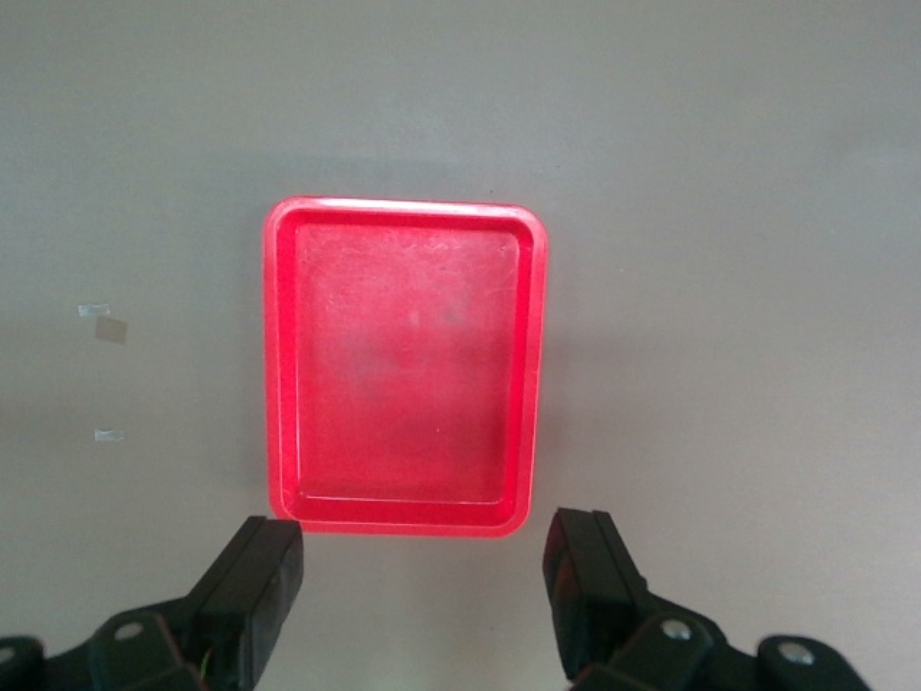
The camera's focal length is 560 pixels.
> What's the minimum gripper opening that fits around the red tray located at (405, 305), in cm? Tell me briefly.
For the red tray located at (405, 305), the width is 26.1 centimetres.
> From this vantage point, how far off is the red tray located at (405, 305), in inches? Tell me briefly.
The z-distance from the camera to the red tray located at (405, 305) is 21.8 inches.
